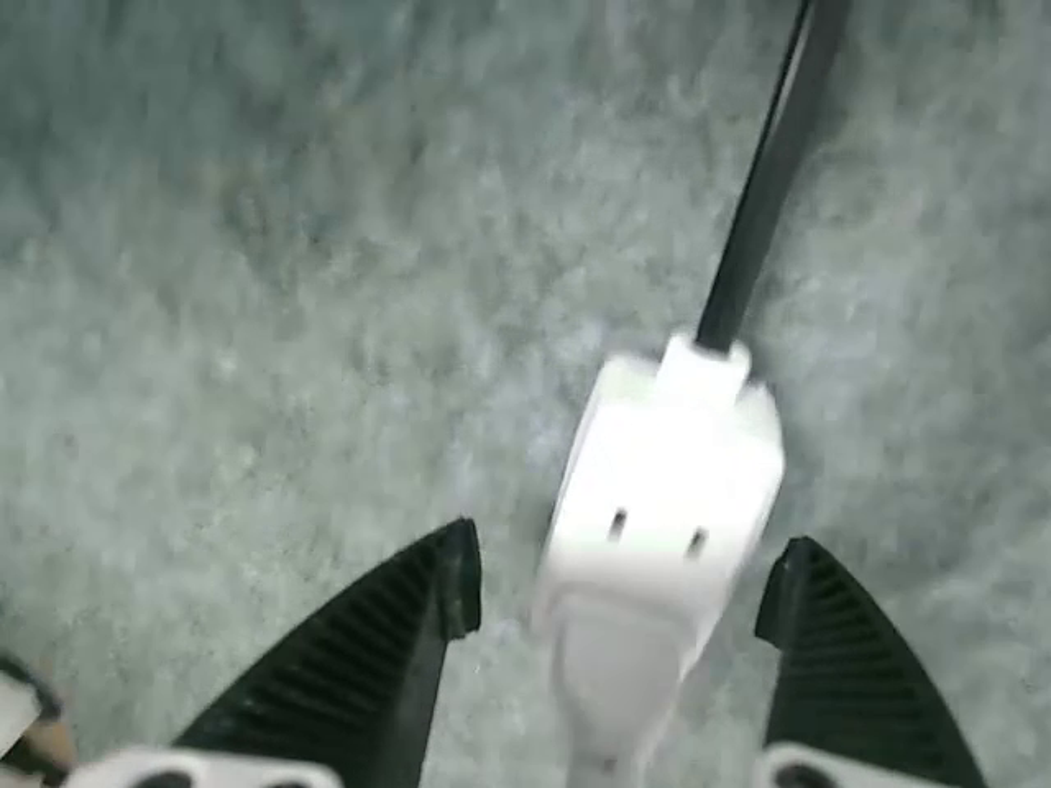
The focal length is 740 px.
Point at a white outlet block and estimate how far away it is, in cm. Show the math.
Location: (665, 476)
Edge pixels: (549, 528), (732, 589)
Apparent size = sqrt((732 - 549)**2 + (589 - 528)**2) = 193 px
Physical size ~ 3.1 cm
Depth = focal length * physical size / apparent size = 740 * 3.1 / 193 = 11.9 cm
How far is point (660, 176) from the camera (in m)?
0.108
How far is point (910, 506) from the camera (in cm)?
13.0
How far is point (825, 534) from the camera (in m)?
0.137
